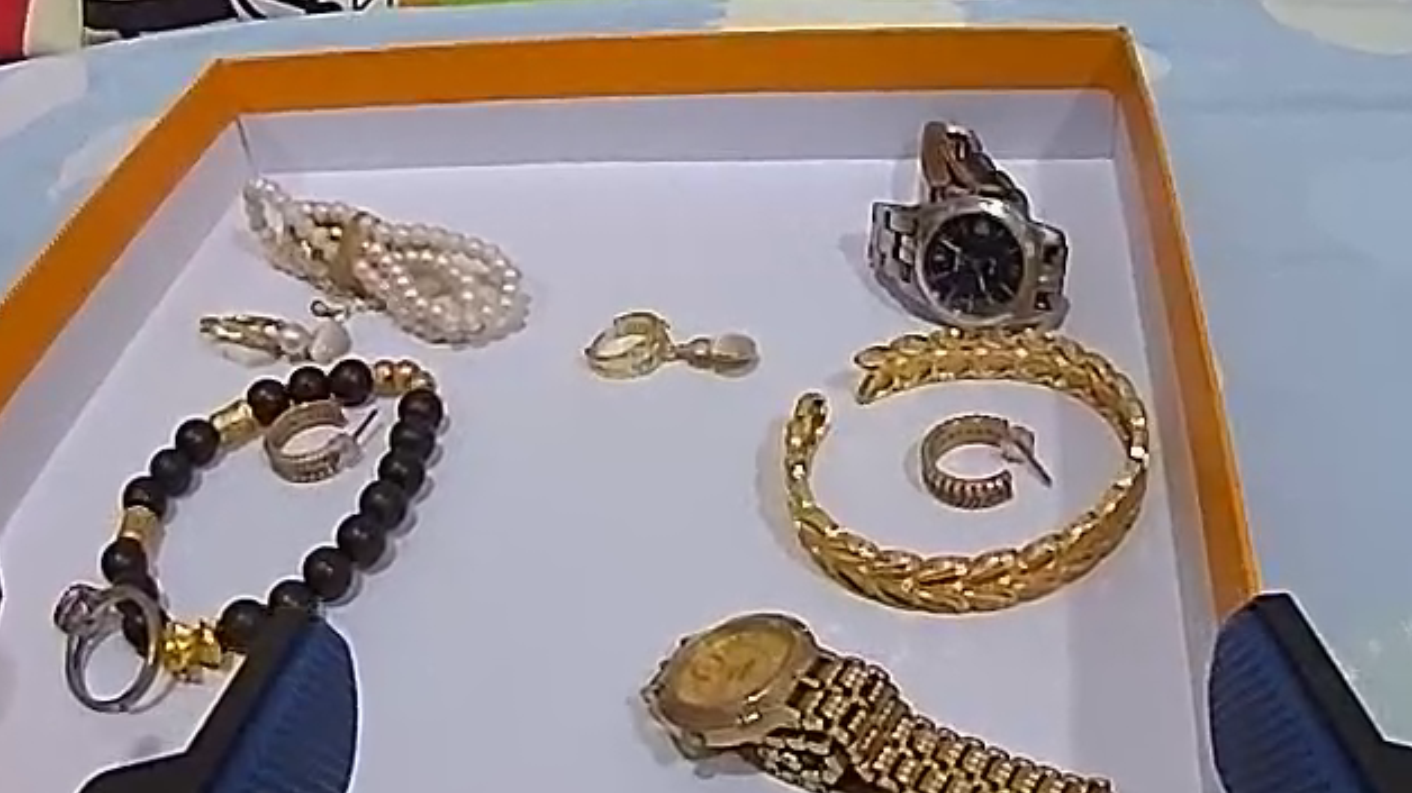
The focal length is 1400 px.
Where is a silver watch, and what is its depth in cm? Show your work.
Location: (970, 250)
Opposite edges: (905, 304), (1023, 197)
Size in pixels = sqrt((1023 - 905)^2 + (304 - 197)^2) = 159 px
Actual size: about 2.9 cm
Distance from the camera = focal length * actual size / size in pixels = 1400 * 2.9 / 159 = 25.5 cm
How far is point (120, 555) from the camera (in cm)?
20.8
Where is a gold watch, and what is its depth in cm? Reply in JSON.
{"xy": [756, 695], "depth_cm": 17.4}
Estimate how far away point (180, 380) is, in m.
0.255
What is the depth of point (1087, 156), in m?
0.289
